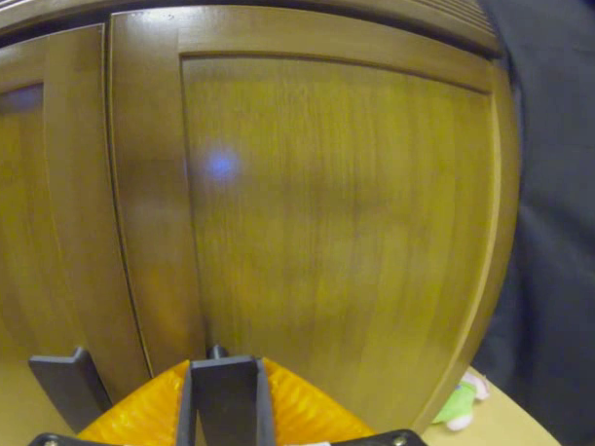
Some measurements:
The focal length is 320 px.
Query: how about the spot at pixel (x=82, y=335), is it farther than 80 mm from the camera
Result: yes
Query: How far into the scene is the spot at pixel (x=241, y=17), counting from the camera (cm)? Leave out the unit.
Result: 11.3
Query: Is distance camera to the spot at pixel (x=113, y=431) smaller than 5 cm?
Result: no
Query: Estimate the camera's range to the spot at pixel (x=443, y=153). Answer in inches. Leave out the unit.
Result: 6.6
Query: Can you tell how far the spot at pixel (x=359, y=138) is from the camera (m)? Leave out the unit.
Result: 0.148
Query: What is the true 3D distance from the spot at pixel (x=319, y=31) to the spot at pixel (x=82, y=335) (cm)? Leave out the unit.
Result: 21.1
